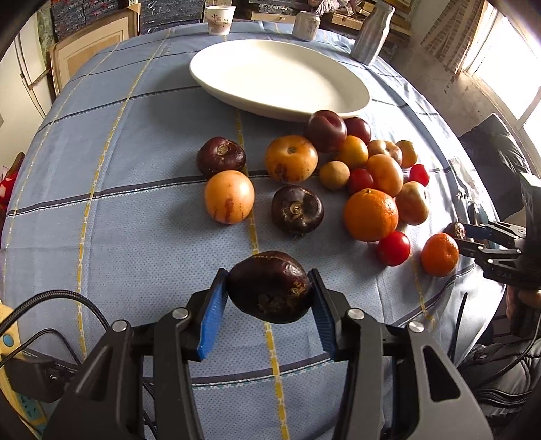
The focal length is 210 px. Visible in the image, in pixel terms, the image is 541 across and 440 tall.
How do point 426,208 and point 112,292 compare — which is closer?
point 112,292

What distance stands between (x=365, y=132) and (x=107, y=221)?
0.913 ft

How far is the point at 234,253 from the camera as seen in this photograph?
0.506 ft

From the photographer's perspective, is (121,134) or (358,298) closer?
(358,298)

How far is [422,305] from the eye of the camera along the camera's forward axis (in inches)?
6.25

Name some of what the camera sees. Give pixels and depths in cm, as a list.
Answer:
- pale orange fruit [229, 197]: 14.3 cm
- white oval dish [280, 83]: 25.3 cm
- dark purple wrinkled fruit [270, 288]: 10.2 cm

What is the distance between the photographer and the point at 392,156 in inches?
7.79

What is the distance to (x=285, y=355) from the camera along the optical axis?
0.419ft

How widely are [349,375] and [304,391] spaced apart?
0.100 meters

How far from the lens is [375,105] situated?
29.9 cm

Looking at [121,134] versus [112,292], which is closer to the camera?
[112,292]

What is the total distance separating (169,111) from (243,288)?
0.738ft

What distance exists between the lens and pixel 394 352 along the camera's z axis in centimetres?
6.2

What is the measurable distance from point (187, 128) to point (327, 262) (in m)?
0.195

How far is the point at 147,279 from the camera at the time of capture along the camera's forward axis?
0.437ft

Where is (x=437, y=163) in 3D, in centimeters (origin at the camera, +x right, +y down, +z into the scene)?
(28.8, -9.9, 26.6)

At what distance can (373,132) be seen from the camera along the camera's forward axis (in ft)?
0.838

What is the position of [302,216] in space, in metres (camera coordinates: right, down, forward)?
(0.024, -0.003, 0.154)
